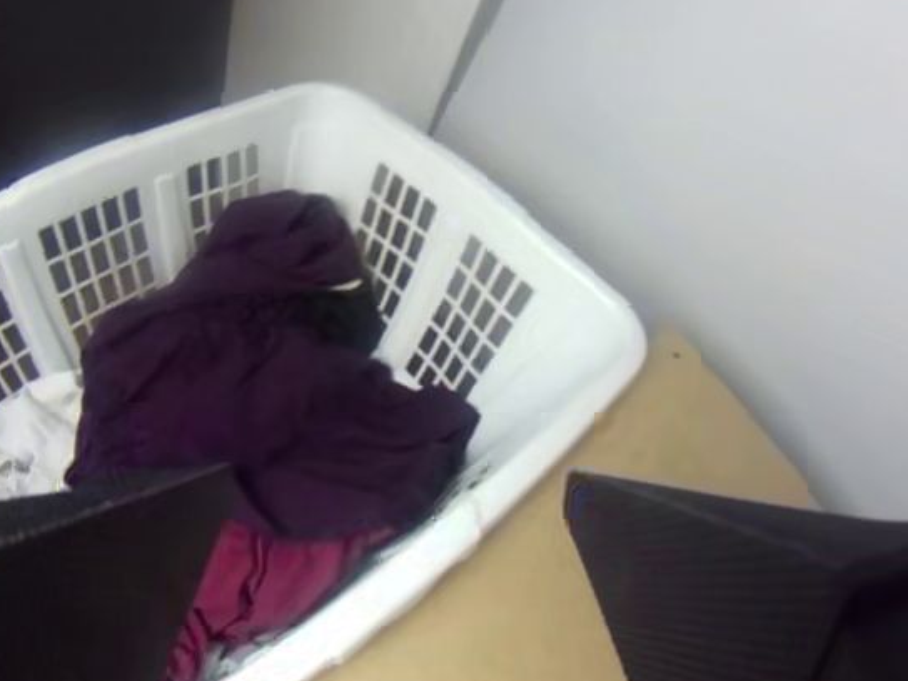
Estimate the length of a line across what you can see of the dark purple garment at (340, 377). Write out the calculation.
Actual span ≈ 36.0 cm
Endpoints: (107, 317), (474, 412)
Apparent span = √((474 − 107)² + (412 − 317)²) = 379 px
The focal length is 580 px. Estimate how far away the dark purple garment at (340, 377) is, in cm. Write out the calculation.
Distance = focal length × actual span ÷ apparent span = 580 × 36.0 ÷ 379 = 55.1 cm
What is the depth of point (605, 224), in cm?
60.9
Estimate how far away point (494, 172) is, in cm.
69.9
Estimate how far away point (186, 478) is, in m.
0.09
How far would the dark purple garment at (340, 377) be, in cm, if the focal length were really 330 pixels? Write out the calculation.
Distance = focal length × actual span ÷ apparent span = 330 × 36.0 ÷ 379 = 31.3 cm
